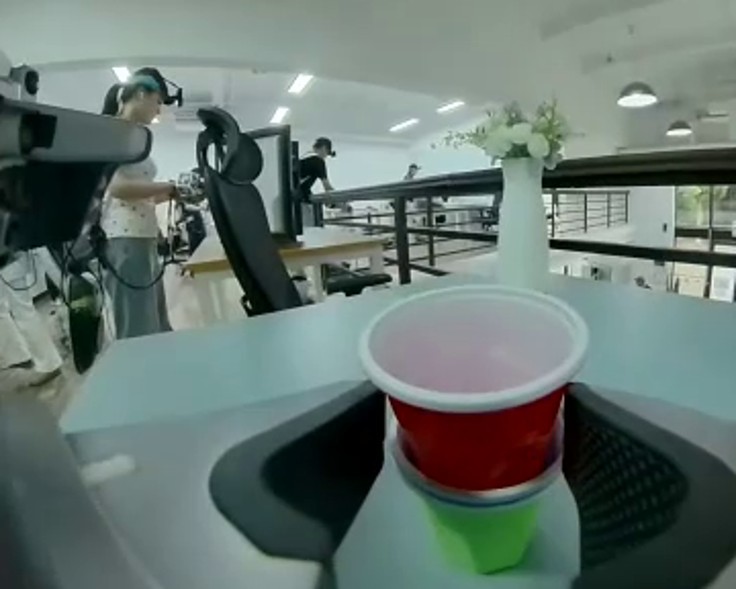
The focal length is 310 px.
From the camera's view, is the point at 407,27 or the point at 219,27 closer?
the point at 219,27

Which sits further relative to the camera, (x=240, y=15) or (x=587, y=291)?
(x=240, y=15)

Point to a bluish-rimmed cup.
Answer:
(428, 485)

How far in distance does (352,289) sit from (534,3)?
15.172 ft

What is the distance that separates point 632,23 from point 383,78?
3.771 meters

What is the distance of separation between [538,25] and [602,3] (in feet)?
3.599

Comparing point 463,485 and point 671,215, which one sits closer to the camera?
point 463,485

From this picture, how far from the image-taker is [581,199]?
16.415 feet

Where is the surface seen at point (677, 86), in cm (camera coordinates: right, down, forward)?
(510.7, -348.4, 272.3)

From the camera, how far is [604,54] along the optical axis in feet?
10.063

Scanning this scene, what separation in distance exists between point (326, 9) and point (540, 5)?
296.3 centimetres

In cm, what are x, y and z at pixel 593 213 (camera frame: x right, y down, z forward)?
(473.2, -161.7, 521.2)

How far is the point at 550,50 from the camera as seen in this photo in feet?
11.204

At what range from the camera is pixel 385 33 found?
2750 millimetres

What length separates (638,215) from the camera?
5309 millimetres

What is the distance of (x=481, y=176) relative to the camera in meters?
0.944

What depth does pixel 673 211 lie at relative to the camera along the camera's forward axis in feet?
14.915

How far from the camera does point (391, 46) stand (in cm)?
285.8

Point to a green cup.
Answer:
[481, 524]

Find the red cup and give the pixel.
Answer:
(477, 412)
